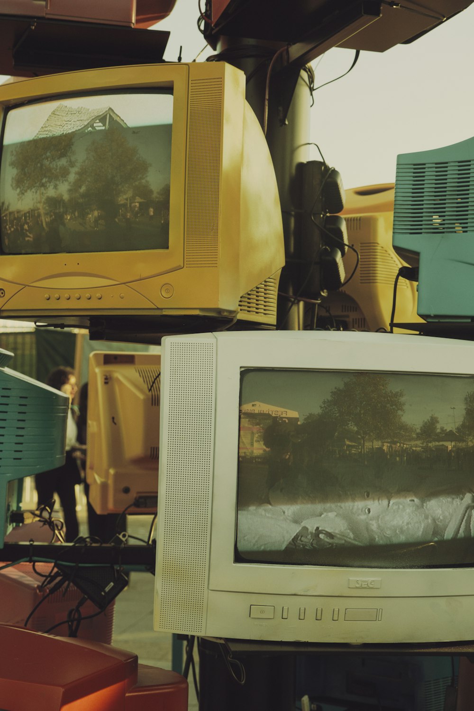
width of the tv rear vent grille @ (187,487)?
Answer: 0.05 meters.
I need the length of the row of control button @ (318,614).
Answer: 0.17 meters.
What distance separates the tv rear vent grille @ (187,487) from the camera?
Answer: 1.36 meters.
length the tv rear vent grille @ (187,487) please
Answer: 0.37 meters.
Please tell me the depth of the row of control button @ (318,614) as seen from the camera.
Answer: 1.35 meters.
